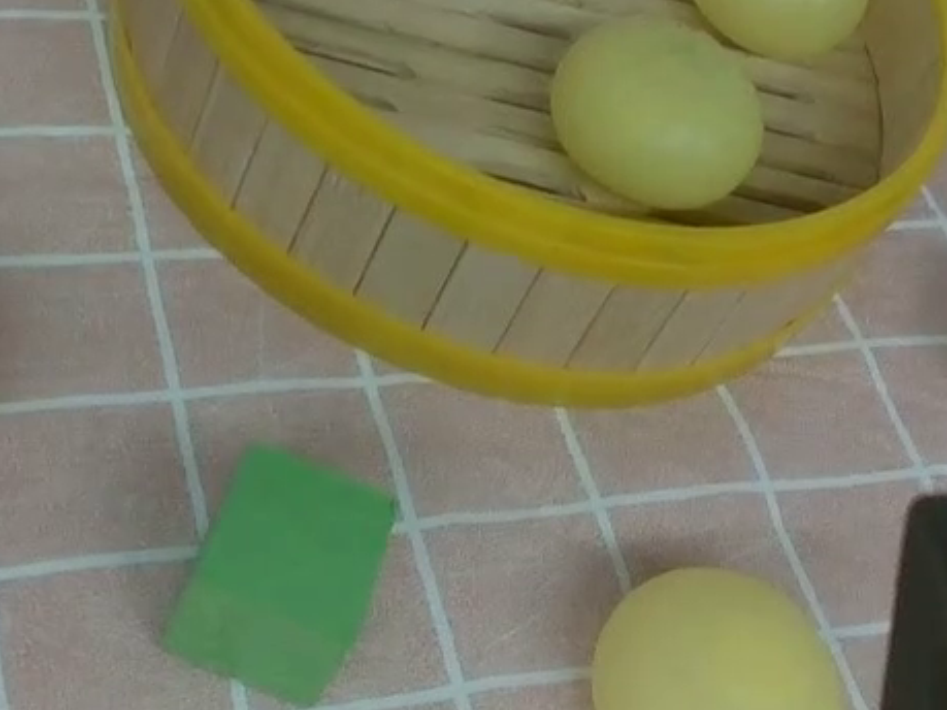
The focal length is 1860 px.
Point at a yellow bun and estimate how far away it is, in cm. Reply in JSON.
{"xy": [652, 95], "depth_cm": 44.4}
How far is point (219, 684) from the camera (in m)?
0.388
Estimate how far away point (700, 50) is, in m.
0.456
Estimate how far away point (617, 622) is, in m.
0.398
